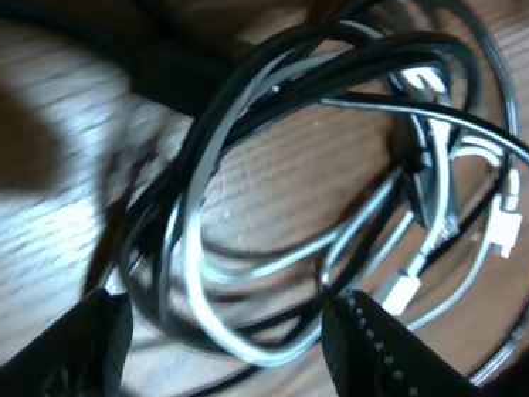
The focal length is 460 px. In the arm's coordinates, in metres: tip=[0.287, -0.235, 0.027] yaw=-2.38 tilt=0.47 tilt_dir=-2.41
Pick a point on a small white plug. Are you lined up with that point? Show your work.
Small white plug: pixel (399, 289)
Spot straight below the gripper: (188, 257)
Offset right in the picture ≈ 0.090 m
Offset up in the picture ≈ -0.054 m
Picture right, in the arm's axes = (cos(yaw), sin(yaw)) = (cos(-2.38), sin(-2.38)) = (-0.724, -0.690)
Picture up, in the arm's axes = (-sin(yaw), cos(yaw)) = (0.690, -0.724)
Move = offset right * picture right + offset up * picture up = 0.090 * (-0.724, -0.690) + (-0.054) * (0.690, -0.724) = (-0.102, -0.023) m
Goal = tip + move = (0.287, -0.235) + (-0.102, -0.023) = (0.185, -0.258) m
Length of the move = sqrt((-0.102)^2 + (-0.023)^2) = 0.105 m
Lined up (within 0.02 m)? 0.105 >= 0.02, so no
